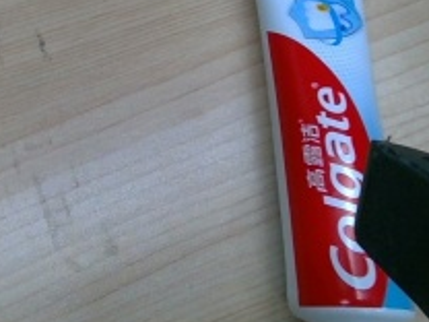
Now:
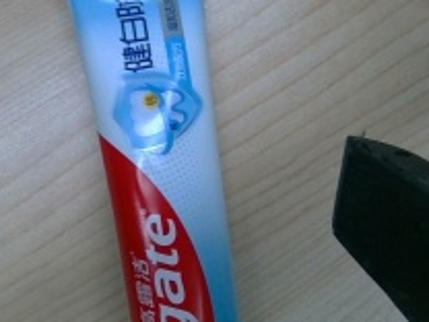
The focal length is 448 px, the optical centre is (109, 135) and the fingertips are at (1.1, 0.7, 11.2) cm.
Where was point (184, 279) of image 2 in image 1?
[354, 142]
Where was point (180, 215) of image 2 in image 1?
[349, 92]
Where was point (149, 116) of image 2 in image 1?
[321, 17]
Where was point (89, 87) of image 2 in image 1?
out of view
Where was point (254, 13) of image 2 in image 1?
out of view
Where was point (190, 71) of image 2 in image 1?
out of view
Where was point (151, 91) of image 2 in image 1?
[322, 2]
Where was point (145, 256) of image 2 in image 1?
[316, 121]
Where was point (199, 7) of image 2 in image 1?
out of view
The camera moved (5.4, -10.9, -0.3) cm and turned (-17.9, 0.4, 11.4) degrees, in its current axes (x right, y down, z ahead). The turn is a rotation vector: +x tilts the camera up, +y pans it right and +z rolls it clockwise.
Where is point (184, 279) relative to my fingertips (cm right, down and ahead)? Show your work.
In image 1: (354, 142)
Lens distortion: small
Corrected for the turn = (354, 142) rotated by (17.9, -0.4, -11.4) degrees = (347, -54)
Shift in y = -54 − 279 = -333 px
Pixels from centre = -54 − 135 = -189 px
Depth = (focal length × move down − pixels from centre × move ahead) / shift = (448 × (-10.9) − (-189) × (-0.3)) / (-333) = (-4883.2 − 56.7) / (-333) = -4939.9 / (-333) = 14.8 cm
Right of the camera = (x − centre x) × depth / focal length = (184 − 109) × 14.8 / 448 = 2.5 cm
Down from the camera = (y − centre y) × depth / focal length = (279 − 135) × 14.8 / 448 = 4.8 cm
From the fingertips = (right, down, depth) − fingertips = (2.5, 4.8, 14.8) − (1.1, 0.7, 11.2) = (1.4, 4.1, 3.6) cm
Is that point where the fingertips would close? no
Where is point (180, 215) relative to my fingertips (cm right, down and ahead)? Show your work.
In image 1: (349, 92)
Lens distortion: small
Corrected for the turn = (349, 92) rotated by (17.9, -0.4, -11.4) degrees = (340, -111)
Shift in y = -111 − 215 = -326 px
Pixels from centre = -111 − 135 = -246 px
Depth = (focal length × move down − pixels from centre × move ahead) / shift = (448 × (-10.9) − (-246) × (-0.3)) / (-326) = (-4883.2 − 73.8) / (-326) = -4957 / (-326) = 15.2 cm
Right of the camera = (x − centre x) × depth / focal length = (180 − 109) × 15.2 / 448 = 2.4 cm
Down from the camera = (y − centre y) × depth / focal length = (215 − 135) × 15.2 / 448 = 2.7 cm
From the fingertips = (right, down, depth) − fingertips = (2.4, 2.7, 15.2) − (1.1, 0.7, 11.2) = (1.3, 2.0, 4.0) cm
Is that point where the fingertips would close? no
